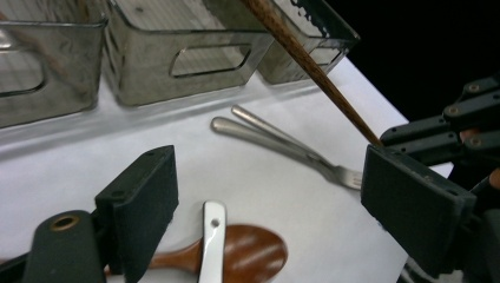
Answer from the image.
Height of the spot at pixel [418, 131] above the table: 0.118 metres
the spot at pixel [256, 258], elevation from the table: 0.018 metres
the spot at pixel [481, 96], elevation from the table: 0.149 metres
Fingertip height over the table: 0.100 metres
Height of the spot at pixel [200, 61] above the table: 0.027 metres
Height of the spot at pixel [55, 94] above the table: 0.026 metres
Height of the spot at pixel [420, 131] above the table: 0.119 metres
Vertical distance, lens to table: 0.179 metres
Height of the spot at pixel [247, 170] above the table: 0.000 metres
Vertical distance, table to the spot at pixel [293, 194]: 0.000 metres
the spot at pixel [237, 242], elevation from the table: 0.016 metres
